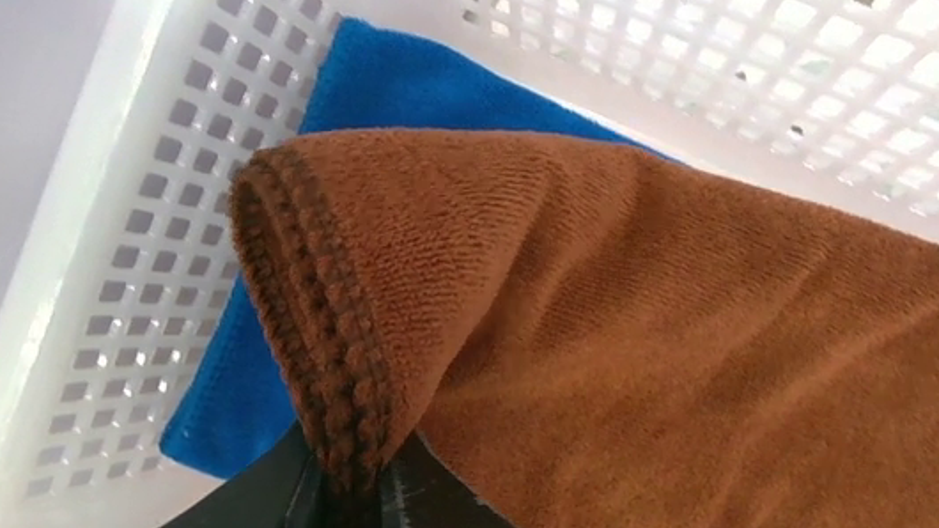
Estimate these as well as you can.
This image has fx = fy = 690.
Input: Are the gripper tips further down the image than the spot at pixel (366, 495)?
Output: No.
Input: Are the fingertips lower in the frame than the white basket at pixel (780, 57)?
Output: Yes.
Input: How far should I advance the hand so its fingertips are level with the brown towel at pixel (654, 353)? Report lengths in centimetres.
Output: 2.5 cm in the pointing direction.
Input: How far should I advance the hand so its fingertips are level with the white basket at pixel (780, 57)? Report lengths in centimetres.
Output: 7.3 cm in the pointing direction.
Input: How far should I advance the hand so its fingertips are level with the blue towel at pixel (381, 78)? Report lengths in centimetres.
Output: 10.1 cm in the pointing direction.
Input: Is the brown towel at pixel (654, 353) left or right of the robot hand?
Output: For the brown towel at pixel (654, 353), it's right.
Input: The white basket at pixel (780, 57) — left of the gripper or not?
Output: No
